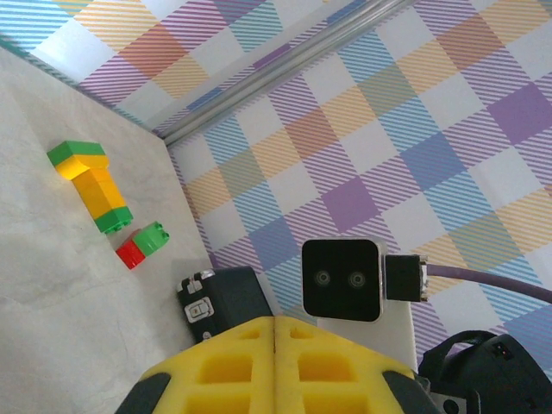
Is it point <101, 89> or point <245, 210> that's farther from the camera?
Answer: point <245, 210>
Okay, point <235, 368> versus point <466, 23>: which one's closer to the camera?
Answer: point <235, 368>
Depth estimate for point <58, 300>, please. Use centimetres. No need to be exact. Just the number.
Answer: 33
Checking: how far is point <174, 189> from my camera right now? Use centimetres. No need to be exact. Just the number.
Answer: 69
What's the straight distance from point <245, 210> over to point <174, 189>? Use centimetres. No need to be exact. Just the number.
Answer: 16
